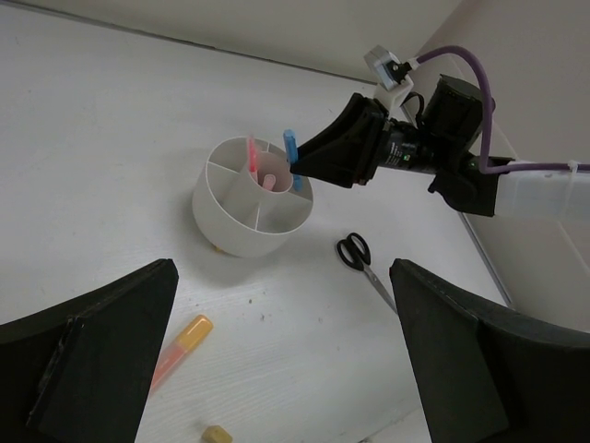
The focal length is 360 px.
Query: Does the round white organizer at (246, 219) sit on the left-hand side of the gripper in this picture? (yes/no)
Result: yes
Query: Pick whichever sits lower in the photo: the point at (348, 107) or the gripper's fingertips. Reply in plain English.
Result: The gripper's fingertips are lower in the photo.
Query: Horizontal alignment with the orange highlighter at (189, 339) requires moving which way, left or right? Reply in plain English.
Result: Left, judging by the image.
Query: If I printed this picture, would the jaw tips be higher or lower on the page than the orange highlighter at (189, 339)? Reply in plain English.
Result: The jaw tips are higher in the picture.
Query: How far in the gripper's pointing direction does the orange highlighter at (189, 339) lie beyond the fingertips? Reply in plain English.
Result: Something like 7.4 centimetres.
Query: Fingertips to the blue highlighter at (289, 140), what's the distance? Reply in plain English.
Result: roughly 30.7 centimetres
